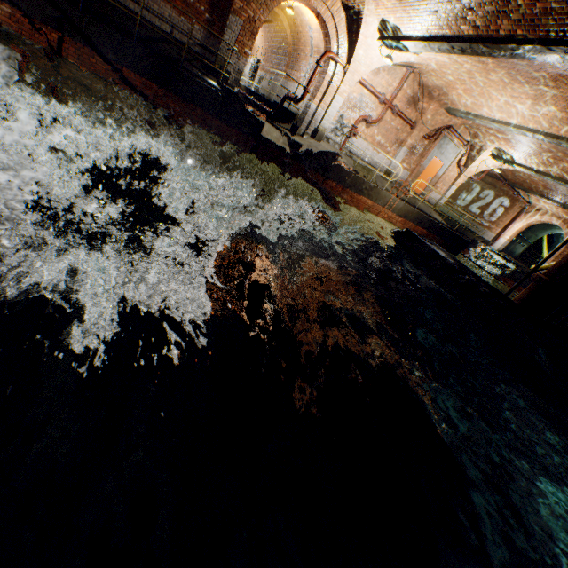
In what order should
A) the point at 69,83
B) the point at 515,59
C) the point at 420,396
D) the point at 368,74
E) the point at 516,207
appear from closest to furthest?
1. the point at 420,396
2. the point at 515,59
3. the point at 69,83
4. the point at 368,74
5. the point at 516,207

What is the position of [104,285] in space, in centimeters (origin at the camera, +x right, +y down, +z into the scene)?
(-79, 1, 126)

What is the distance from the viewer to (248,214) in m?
12.6

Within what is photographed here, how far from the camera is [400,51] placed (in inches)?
436

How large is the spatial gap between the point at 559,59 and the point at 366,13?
21.8 feet

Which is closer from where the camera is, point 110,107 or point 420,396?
point 420,396

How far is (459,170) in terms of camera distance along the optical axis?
57.8 ft

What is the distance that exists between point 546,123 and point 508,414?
13280mm

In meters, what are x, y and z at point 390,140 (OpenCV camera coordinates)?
(5.60, -7.51, 14.88)

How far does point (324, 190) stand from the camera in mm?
12680

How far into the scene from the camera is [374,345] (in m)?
1.16

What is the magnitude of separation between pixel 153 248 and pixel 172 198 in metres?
2.45

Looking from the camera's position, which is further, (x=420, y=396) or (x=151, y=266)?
(x=151, y=266)

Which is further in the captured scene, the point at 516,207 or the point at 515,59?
the point at 516,207

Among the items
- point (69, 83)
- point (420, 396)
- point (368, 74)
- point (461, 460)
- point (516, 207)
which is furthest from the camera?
point (516, 207)

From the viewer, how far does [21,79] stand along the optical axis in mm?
7660

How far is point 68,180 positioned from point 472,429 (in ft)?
39.0

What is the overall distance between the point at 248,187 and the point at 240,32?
5.26 meters

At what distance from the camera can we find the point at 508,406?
109 centimetres

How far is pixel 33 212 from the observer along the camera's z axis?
319 inches

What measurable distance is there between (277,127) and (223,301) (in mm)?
13915

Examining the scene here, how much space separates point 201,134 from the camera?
9859 millimetres

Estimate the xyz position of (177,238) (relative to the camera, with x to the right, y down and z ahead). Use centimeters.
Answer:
(-397, -171, 1063)
